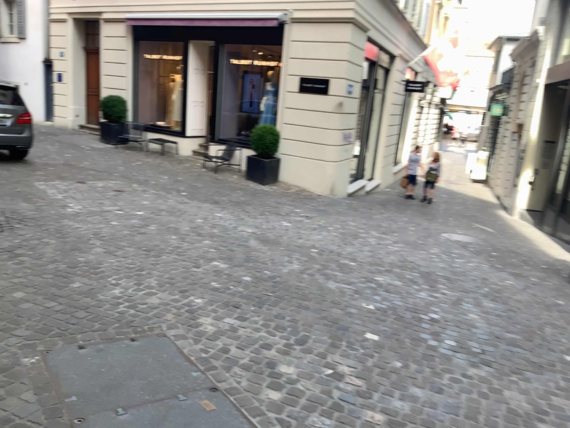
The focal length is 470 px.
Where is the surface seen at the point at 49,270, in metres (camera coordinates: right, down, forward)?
(-1.89, 0.45, 3.87)

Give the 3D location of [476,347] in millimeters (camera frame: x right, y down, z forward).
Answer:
(1401, 953, 3389)

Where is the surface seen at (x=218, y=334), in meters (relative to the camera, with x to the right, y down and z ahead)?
(-0.40, 0.78, 3.08)

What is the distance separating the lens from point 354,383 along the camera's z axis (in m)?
2.66

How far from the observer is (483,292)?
492 centimetres

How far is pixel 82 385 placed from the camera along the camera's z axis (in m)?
2.31

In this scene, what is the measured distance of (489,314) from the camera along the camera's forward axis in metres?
4.22

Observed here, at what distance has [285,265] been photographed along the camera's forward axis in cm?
486

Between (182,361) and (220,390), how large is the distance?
1.18ft

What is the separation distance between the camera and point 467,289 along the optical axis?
491 centimetres

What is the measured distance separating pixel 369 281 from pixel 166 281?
1998mm

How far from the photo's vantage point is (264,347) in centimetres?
296

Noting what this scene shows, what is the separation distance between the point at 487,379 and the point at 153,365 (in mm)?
2004

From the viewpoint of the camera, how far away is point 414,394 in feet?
8.60

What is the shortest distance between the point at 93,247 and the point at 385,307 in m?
2.81

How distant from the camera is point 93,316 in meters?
3.12

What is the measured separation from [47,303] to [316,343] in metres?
1.84
